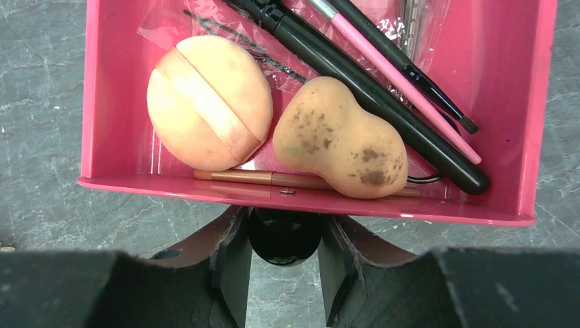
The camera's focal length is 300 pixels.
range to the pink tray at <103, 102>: 124 millimeters
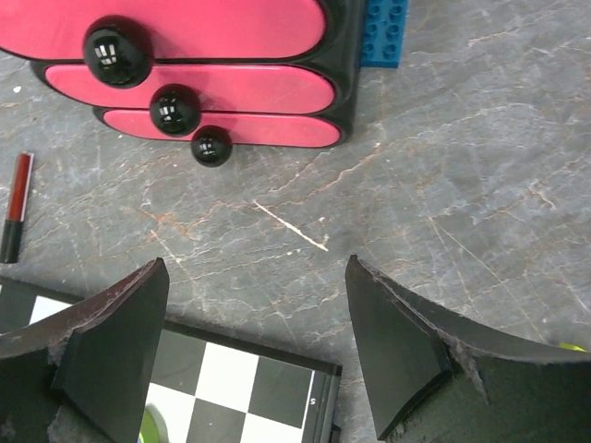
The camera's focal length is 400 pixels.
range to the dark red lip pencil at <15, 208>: 334 millimeters
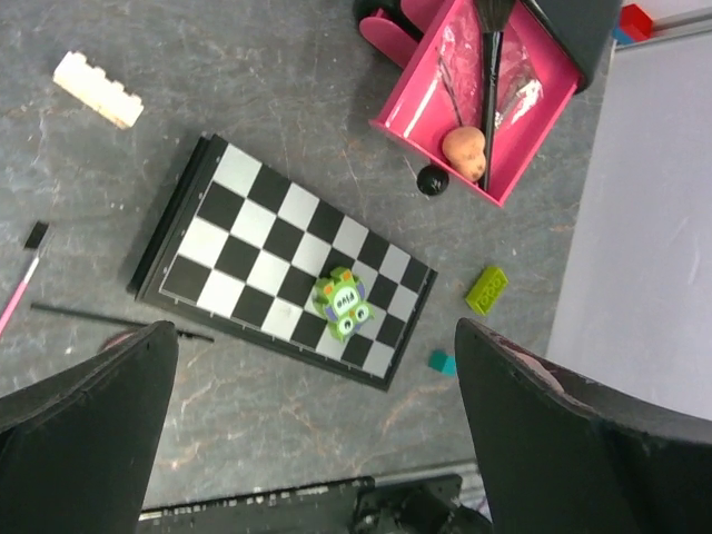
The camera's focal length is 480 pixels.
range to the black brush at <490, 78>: 457 millimeters
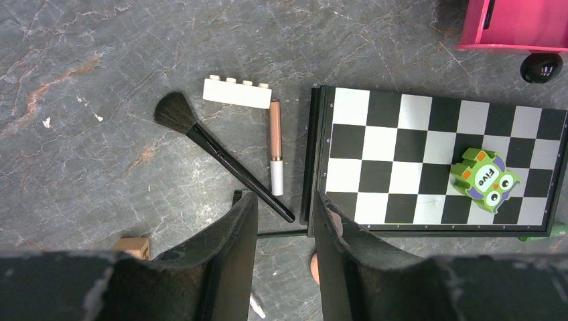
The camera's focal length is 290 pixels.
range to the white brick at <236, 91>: 276 millimeters
